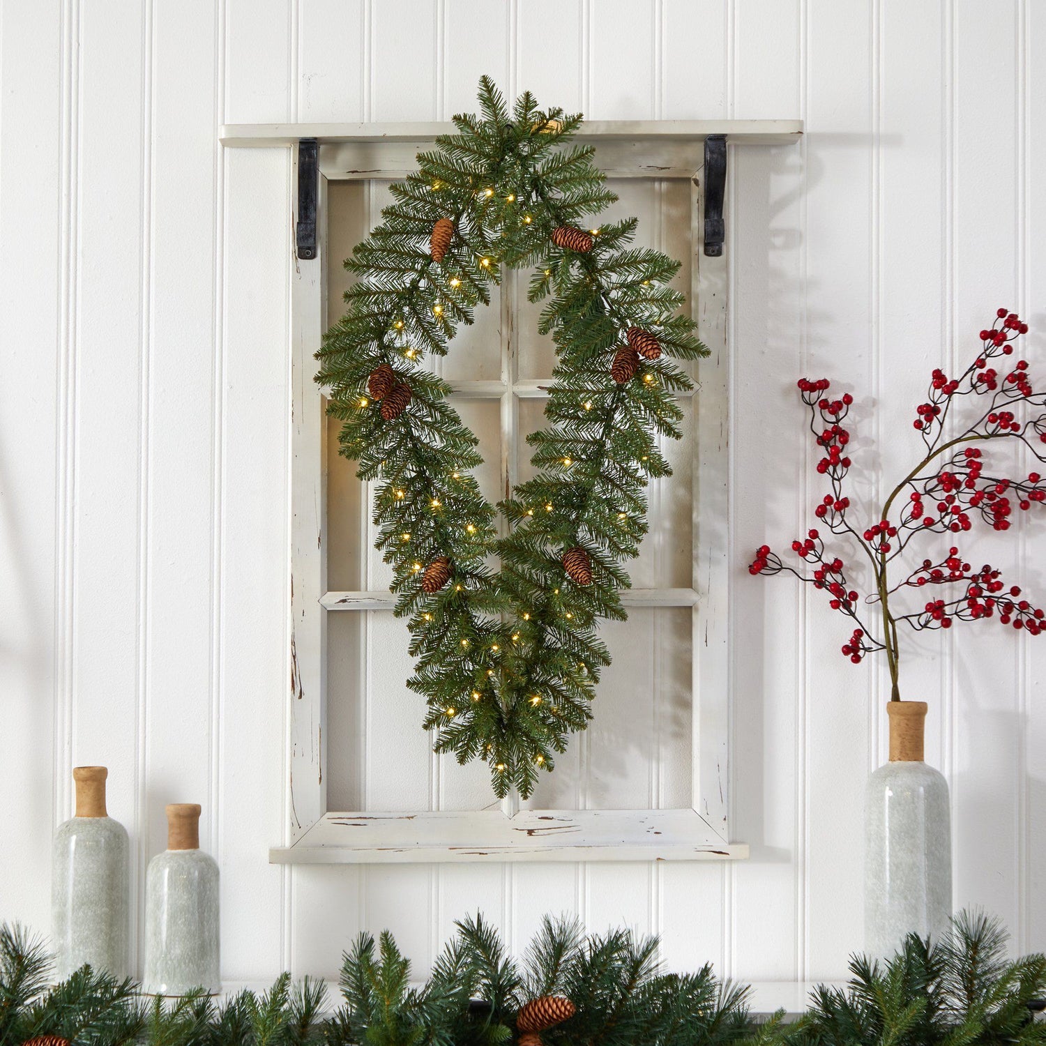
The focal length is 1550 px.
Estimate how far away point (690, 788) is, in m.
2.022
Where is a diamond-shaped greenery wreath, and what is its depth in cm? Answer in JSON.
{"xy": [584, 454], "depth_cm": 189.7}
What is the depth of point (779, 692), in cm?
201.4
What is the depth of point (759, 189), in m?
2.029
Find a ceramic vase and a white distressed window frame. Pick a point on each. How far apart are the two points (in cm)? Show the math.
Ceramic vase: at (906, 841), depth: about 186.5 cm
White distressed window frame: at (708, 539), depth: about 199.1 cm
Difference across the image: about 42.6 cm
Depth difference = 199.1 - 186.5 = 12.6 cm
Straight-line distance = sqrt(difference across the image^2 + depth difference^2) = sqrt(42.6^2 + 12.6^2) = 44.4 cm
